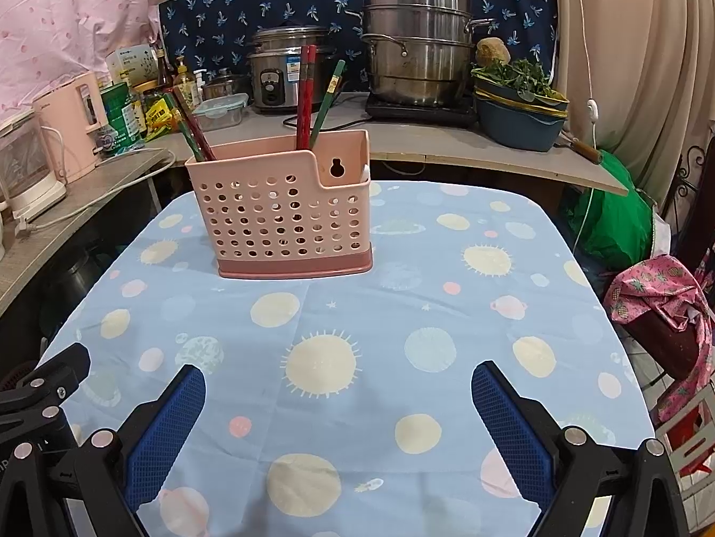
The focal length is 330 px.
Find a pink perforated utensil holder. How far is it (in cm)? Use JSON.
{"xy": [282, 212], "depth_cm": 32.4}
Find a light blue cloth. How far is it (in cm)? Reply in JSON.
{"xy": [474, 277], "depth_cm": 35.5}
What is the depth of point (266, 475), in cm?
20.8
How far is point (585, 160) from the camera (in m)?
0.628
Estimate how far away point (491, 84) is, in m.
0.571
